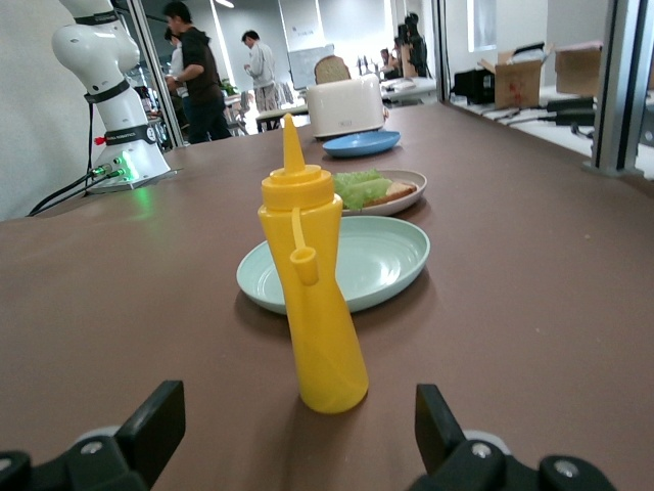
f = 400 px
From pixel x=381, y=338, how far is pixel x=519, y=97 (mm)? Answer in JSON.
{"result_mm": 1207}

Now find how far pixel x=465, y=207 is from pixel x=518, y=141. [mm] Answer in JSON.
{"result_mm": 394}

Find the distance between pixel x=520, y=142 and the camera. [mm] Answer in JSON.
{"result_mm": 810}

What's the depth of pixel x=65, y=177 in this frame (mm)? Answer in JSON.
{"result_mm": 1312}

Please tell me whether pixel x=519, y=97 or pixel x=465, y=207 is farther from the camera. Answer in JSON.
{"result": "pixel x=519, y=97"}

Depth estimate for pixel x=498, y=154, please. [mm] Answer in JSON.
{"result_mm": 755}

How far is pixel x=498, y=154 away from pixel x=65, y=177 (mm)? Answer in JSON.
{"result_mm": 1329}

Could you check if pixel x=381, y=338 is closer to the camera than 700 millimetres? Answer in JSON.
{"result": true}

